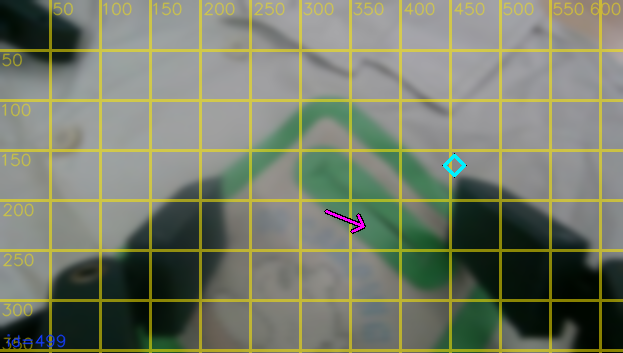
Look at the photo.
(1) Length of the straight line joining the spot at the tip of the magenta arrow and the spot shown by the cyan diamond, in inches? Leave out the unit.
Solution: 1.6
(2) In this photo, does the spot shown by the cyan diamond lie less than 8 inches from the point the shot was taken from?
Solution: Yes.
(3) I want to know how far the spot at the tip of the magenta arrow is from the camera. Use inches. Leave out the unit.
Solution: 4.0
